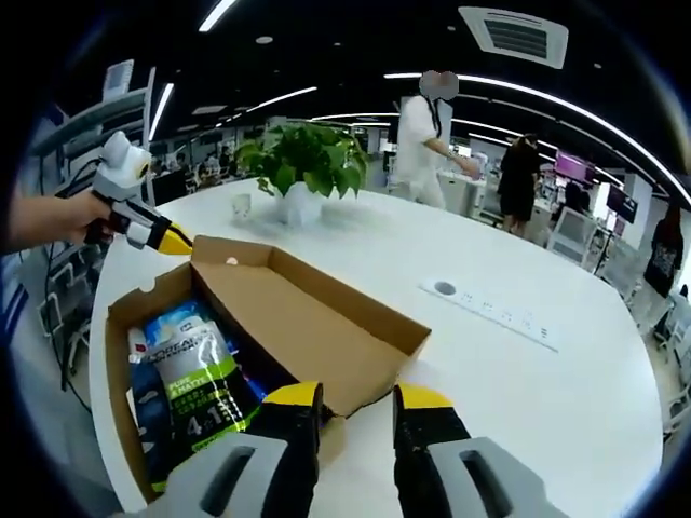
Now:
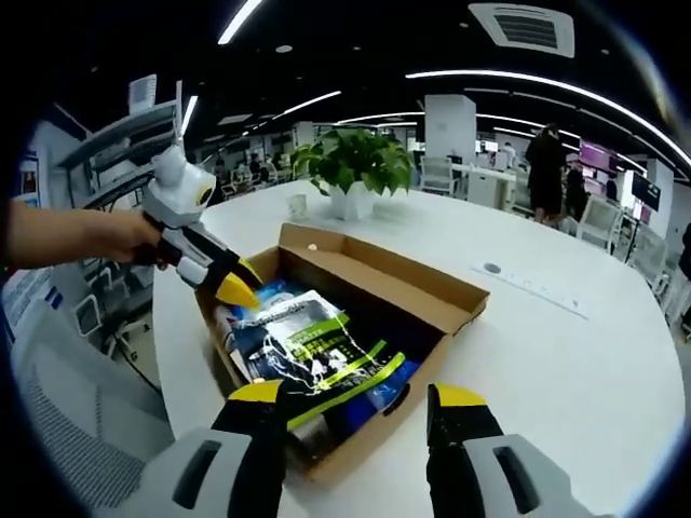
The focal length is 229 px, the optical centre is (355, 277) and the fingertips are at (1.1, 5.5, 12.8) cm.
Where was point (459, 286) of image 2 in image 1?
[395, 319]
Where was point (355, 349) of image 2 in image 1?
[233, 409]
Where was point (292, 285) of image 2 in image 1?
[202, 309]
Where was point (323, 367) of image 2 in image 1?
[198, 426]
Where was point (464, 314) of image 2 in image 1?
[395, 357]
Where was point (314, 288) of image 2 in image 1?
[216, 318]
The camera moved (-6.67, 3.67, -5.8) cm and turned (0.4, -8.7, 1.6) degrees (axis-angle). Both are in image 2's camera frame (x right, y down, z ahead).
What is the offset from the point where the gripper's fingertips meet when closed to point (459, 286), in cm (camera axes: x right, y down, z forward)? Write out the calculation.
In image 1: (395, 319)
Lens distortion: small
With the camera's turn undone = (395, 319) rotated by (-0.4, 8.7, -1.6) degrees = (433, 321)
Disparity in y = 321 − 286 = 35 px
Pixels from centre = 321 − 277 = 44 px
Depth = (focal length × move down − pixels from centre × move ahead) / disparity = (229 × 3.67 − 44 × (-5.8)) / 35 = (840.43 − (-255.2)) / 35 = 1095.63 / 35 = 31.3 cm
Right of the camera ≈ 15.4 cm
Down from the camera ≈ 1.4 cm
From the fingertips = (right, down, depth) − fingertips = (15.4, 1.4, 31.3) − (1.1, 5.5, 12.8) = (14.3, -4.1, 18.5) cm
Between the fingers? no
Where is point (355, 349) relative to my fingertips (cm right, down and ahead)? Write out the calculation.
In image 1: (233, 409)
Lens distortion: too large to triangulate
Depth by eye ≈ 20.2 cm
Right of the camera ≈ 0.0 cm
Down from the camera ≈ 6.6 cm
From the fingertips = (right, down, depth) − fingertips = (0.0, 6.6, 20.2) − (1.1, 5.5, 12.8) = (-1.1, 1.1, 7.4) cm
Between the fingers? no
